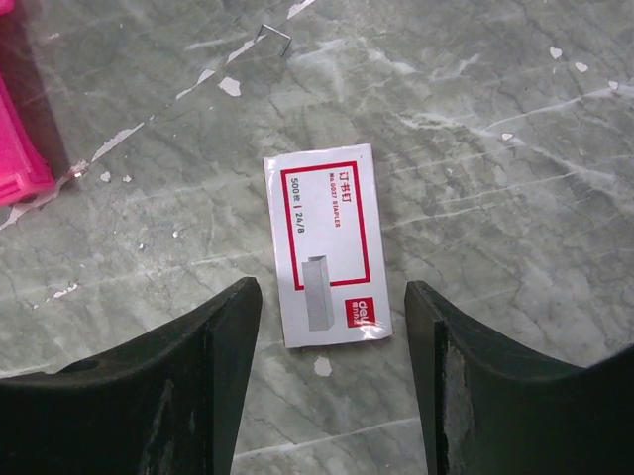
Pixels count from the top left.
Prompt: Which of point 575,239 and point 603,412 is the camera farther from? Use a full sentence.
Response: Between point 575,239 and point 603,412, the object deeper in the scene is point 575,239.

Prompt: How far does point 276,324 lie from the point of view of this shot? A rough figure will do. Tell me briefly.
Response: By my estimate, point 276,324 is 165 mm from the camera.

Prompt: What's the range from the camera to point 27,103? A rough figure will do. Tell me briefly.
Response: Point 27,103 sits 176 mm from the camera.

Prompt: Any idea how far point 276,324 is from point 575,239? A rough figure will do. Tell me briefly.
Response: The straight-line distance between point 276,324 and point 575,239 is 115 mm.

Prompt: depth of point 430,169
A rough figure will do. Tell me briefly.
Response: Point 430,169 is at a depth of 157 mm.

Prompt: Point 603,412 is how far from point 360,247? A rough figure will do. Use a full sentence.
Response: Taking depth into account, point 360,247 and point 603,412 are 113 mm apart.

